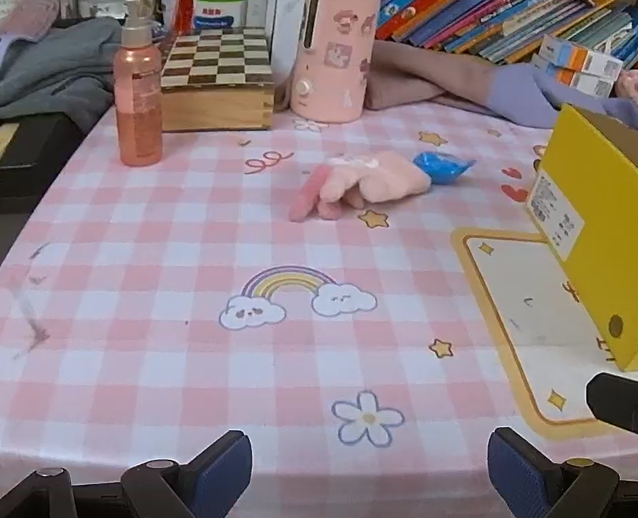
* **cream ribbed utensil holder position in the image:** Not in the image
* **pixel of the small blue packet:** (440, 166)
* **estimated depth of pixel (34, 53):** 52.4 centimeters
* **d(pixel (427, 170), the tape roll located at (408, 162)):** Not in this picture
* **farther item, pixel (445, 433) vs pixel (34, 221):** Pixel (34, 221)
